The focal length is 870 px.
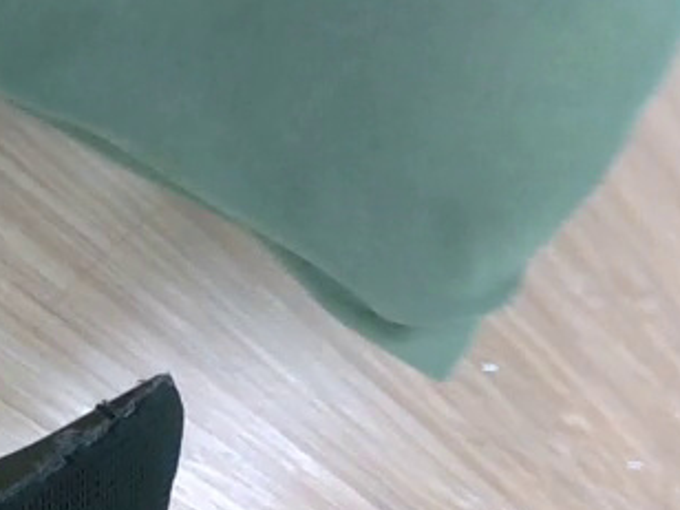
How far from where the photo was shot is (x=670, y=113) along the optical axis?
282mm

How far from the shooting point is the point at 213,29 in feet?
0.610

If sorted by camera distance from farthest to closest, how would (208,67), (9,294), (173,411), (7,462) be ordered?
(9,294) → (208,67) → (173,411) → (7,462)

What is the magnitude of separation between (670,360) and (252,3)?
20.3 cm

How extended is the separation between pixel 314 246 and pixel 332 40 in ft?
0.150

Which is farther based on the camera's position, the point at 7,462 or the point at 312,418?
the point at 312,418

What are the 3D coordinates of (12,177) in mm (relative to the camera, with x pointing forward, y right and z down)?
(214, -75, -18)

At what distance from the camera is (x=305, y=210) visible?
0.653ft

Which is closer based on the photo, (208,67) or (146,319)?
(208,67)

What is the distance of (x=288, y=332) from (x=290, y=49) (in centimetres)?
8.6

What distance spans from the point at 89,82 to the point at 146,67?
0.037 ft

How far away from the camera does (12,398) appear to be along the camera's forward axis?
0.223 m

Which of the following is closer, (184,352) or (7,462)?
(7,462)

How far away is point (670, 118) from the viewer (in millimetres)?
283

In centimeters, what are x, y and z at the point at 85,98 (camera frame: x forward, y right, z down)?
(18.1, -4.9, -3.1)

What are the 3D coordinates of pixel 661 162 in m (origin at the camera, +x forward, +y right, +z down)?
(0.285, 0.109, -0.032)

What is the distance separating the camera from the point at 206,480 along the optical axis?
0.807 ft

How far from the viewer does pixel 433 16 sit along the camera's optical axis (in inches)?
8.04

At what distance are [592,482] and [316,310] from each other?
12.9 centimetres

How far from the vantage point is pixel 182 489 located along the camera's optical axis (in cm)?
24.3

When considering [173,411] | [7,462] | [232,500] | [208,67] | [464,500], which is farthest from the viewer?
[464,500]

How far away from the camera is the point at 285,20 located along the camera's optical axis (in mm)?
190

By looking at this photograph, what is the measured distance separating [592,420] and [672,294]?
0.054 m
